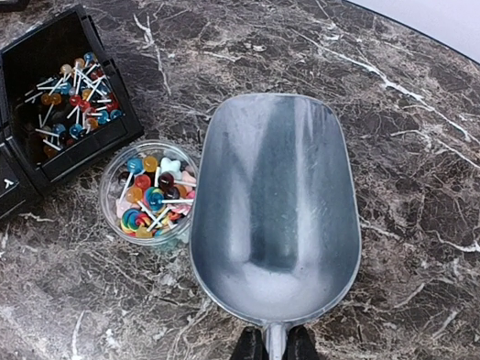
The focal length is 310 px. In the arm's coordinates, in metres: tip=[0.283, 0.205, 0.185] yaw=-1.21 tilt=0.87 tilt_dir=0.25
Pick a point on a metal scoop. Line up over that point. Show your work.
Metal scoop: pixel (276, 238)
Spot straight below the gripper: (273, 339)
Gap right in the image ≈ 0.002 m
Gap up in the image ≈ 0.037 m
Image right, in the arm's axes = (cos(yaw), sin(yaw)) = (cos(-1.21), sin(-1.21)) = (0.353, -0.936)
Image up, in the arm's axes = (-sin(yaw), cos(yaw)) = (0.936, 0.353)
Move = gap right * image right + gap up * image up = 0.002 * (0.353, -0.936) + 0.037 * (0.936, 0.353) = (0.035, 0.011) m
Goal = tip + move = (0.283, 0.205) + (0.035, 0.011) = (0.318, 0.216) m
Distance to move = sqrt(0.035^2 + 0.011^2) = 0.037 m
Lined up already (within 0.02 m)? 0.037 >= 0.02, so no
